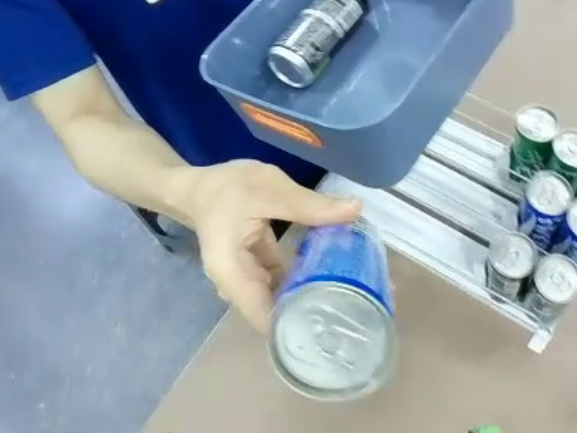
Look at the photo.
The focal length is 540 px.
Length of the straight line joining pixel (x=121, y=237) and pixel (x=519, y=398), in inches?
Best guess: 65.7 inches.
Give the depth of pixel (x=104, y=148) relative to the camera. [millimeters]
I'd say 490 millimeters.
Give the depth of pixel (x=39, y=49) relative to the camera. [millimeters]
Close to 501 millimeters.
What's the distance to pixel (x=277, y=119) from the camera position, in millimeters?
About 441 millimeters from the camera.
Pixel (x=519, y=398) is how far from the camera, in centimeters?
58.1 centimeters or so.
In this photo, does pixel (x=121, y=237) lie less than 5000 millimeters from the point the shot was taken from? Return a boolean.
True
